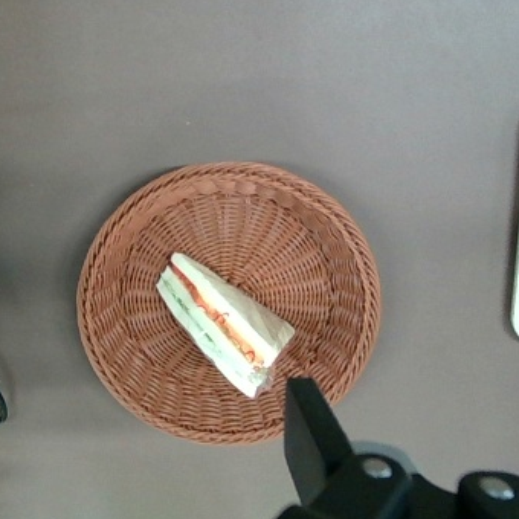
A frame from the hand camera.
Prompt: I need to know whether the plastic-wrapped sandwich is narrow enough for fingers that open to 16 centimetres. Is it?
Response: yes

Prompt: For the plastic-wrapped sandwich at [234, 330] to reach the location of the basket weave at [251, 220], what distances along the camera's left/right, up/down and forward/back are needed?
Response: right: 2 centimetres, up: 10 centimetres, forward: 6 centimetres

